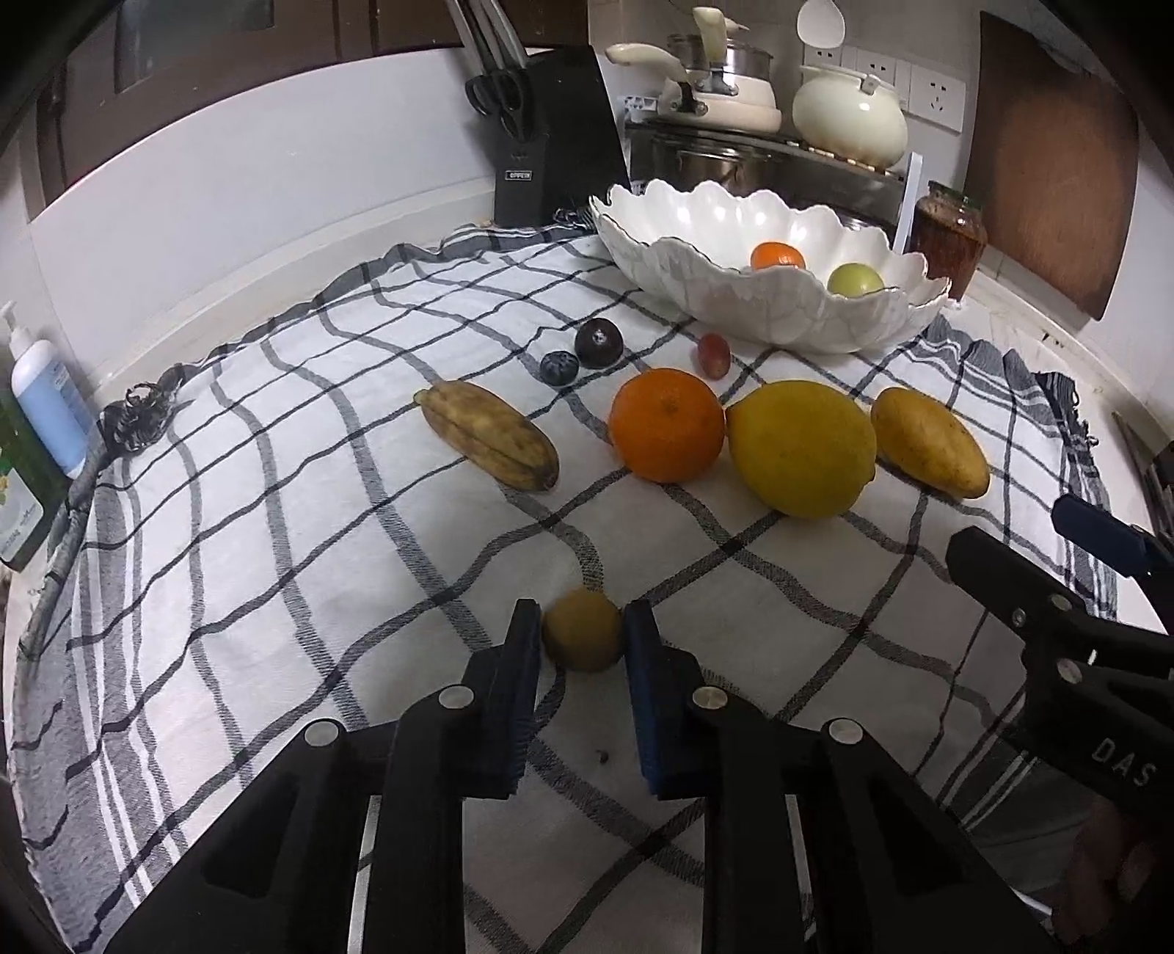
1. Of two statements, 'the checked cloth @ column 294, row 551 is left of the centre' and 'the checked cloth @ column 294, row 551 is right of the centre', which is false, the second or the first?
the second
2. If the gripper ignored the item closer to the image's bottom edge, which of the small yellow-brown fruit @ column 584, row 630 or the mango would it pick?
the mango
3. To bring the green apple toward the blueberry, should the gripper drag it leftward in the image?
yes
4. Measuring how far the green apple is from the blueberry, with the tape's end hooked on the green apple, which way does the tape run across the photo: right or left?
left
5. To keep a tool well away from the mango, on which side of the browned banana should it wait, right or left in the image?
left
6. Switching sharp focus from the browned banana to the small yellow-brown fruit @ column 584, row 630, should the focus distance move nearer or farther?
nearer
